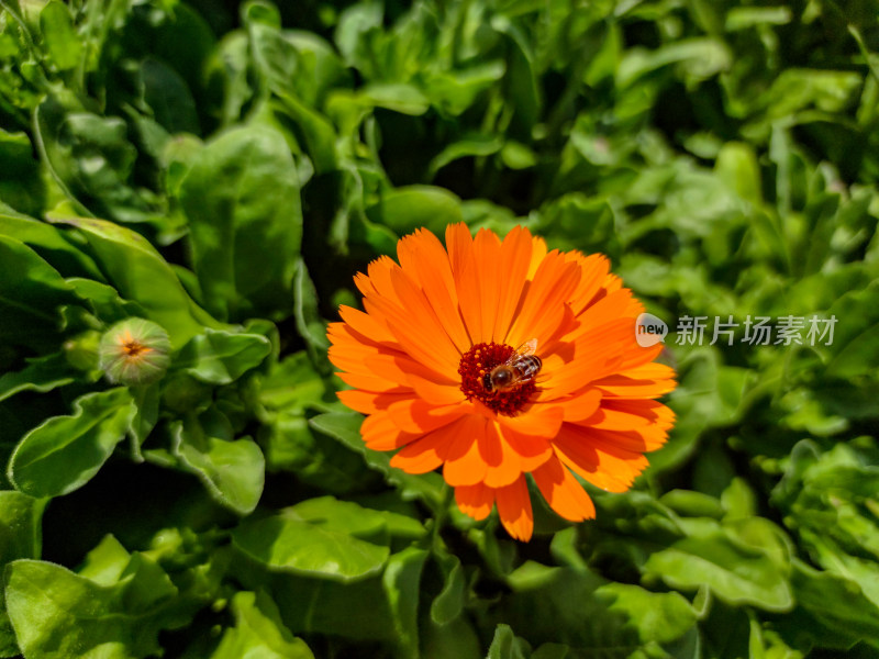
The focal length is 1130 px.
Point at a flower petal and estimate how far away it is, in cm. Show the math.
Position in the image: (435, 281)
Endpoints: (413, 234), (466, 349)
Span in pixels = √((466 - 413)² + (349 - 234)²) = 127 px
Real span ≈ 2.4 cm
Depth = focal length · real span / span in pixels = 1130 · 2.4 / 127 = 21.4 cm
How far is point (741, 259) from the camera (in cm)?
29.6
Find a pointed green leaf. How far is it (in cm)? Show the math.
Position in the image: (70, 445)
Endpoints: (15, 488), (130, 398)
Span in pixels = √((130 - 15)² + (488 - 398)²) = 146 px
Real span ≈ 2.8 cm
Depth = focal length · real span / span in pixels = 1130 · 2.8 / 146 = 21.7 cm
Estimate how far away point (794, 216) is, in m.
0.303
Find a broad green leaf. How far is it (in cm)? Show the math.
Position in the image: (244, 222)
Endpoints: (242, 127), (248, 314)
Span in pixels = √((248 - 242)² + (314 - 127)²) = 187 px
Real span ≈ 4.1 cm
Depth = focal length · real span / span in pixels = 1130 · 4.1 / 187 = 24.8 cm
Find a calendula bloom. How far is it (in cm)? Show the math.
Position in the image: (493, 376)
Endpoints: (342, 306), (658, 445)
Span in pixels = √((658 - 342)² + (445 - 306)²) = 345 px
Real span ≈ 6.4 cm
Depth = focal length · real span / span in pixels = 1130 · 6.4 / 345 = 21.0 cm
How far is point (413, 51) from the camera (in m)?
0.288
